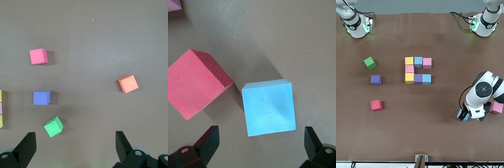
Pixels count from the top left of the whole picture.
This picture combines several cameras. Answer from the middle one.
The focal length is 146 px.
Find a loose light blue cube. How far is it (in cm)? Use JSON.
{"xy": [269, 108], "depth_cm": 17.7}
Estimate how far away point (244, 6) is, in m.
0.223
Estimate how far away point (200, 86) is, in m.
0.171
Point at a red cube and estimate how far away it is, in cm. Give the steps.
Location: (191, 83)
Edge pixels: (174, 62), (210, 102)
Size in pixels = sqrt((210 - 174)^2 + (102 - 62)^2) = 54 px
Actual size ≈ 6.2 cm
Distance = focal length * actual size / size in pixels = 146 * 6.2 / 54 = 16.8 cm
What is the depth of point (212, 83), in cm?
17.1
